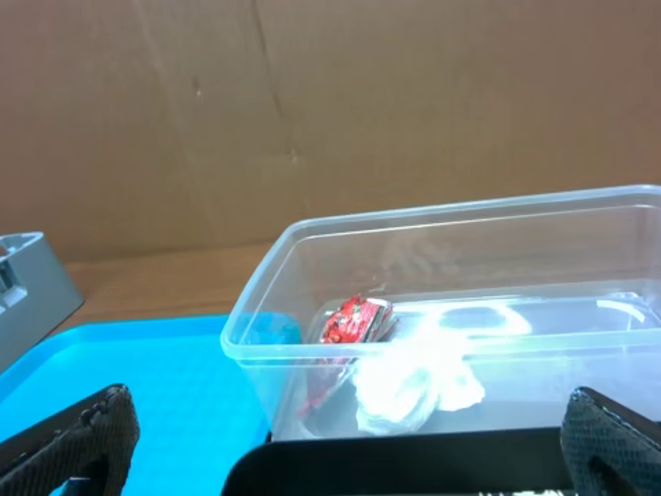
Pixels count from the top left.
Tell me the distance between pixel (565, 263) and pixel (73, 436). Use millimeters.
394
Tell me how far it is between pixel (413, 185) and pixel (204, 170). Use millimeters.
290
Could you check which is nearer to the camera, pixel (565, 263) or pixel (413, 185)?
pixel (565, 263)
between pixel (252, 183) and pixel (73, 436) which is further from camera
pixel (252, 183)
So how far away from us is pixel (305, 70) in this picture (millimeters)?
546
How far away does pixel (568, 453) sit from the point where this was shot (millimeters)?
91
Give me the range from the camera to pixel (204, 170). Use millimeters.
629
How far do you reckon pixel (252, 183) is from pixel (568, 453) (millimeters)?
575
